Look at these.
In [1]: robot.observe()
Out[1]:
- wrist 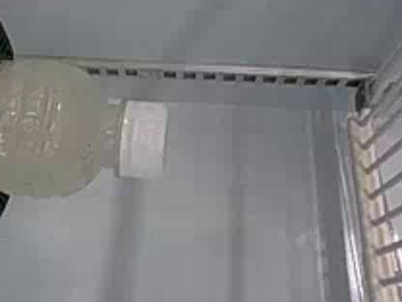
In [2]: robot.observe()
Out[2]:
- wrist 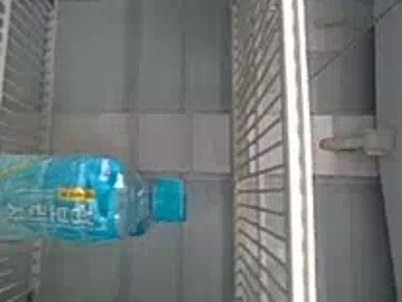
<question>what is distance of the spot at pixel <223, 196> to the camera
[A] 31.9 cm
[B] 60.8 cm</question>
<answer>[B] 60.8 cm</answer>
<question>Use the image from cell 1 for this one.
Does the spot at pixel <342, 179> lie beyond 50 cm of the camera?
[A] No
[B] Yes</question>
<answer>[A] No</answer>
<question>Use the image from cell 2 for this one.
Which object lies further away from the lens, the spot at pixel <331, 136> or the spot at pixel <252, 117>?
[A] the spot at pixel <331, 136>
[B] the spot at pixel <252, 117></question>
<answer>[A] the spot at pixel <331, 136></answer>
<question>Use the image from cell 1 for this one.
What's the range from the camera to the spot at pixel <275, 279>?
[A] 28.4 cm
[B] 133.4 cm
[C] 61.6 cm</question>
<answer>[A] 28.4 cm</answer>
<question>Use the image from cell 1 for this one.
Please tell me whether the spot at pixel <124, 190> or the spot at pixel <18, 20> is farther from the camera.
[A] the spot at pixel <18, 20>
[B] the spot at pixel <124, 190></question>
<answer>[B] the spot at pixel <124, 190></answer>
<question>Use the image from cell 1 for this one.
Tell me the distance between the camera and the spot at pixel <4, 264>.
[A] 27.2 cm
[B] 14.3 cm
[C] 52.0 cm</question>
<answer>[A] 27.2 cm</answer>
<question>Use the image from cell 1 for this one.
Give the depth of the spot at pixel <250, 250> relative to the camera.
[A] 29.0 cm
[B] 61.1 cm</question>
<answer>[A] 29.0 cm</answer>
